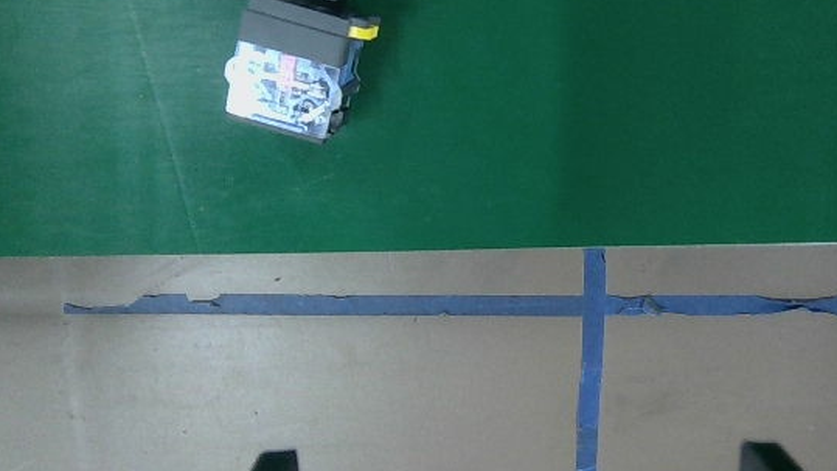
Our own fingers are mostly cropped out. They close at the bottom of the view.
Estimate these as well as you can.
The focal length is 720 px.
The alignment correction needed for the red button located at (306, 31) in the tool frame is 5.9 centimetres left and 10.1 centimetres up.
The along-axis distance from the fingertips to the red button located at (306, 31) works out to 6.9 centimetres.
